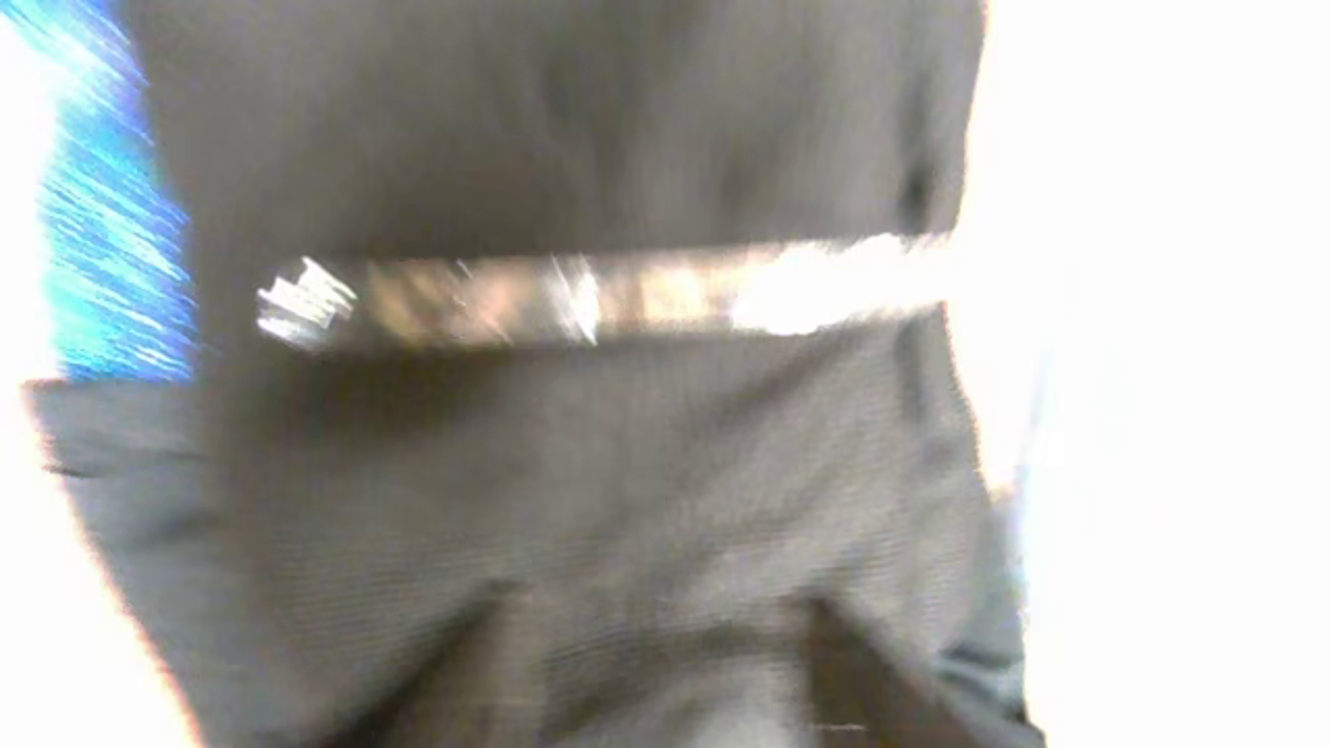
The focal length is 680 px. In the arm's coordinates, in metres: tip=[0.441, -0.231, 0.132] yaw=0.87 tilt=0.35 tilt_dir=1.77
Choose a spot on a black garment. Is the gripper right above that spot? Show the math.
Black garment: at (510, 541)
Going straight down, the gripper lands at: (596, 458)
Offset right in the image ≈ -0.021 m
Offset up in the image ≈ -0.018 m
Image right, in the arm's axes = (cos(yaw), sin(yaw)) = (cos(0.87), sin(0.87)) = (0.645, 0.764)
Image up, in the arm's axes = (-sin(yaw), cos(yaw)) = (-0.764, 0.645)
Move = offset right · image right + offset up · image up = -0.021 · (0.645, 0.764) + (-0.018) · (-0.764, 0.645) = (0.000, -0.028) m
New position = tip + move = (0.441, -0.231) + (0.000, -0.028) = (0.441, -0.259) m
Distance to move = √(0.000² + (-0.028)²) = 0.028 m
Lined up (within 0.02 m)? 0.028 ≥ 0.02, so no
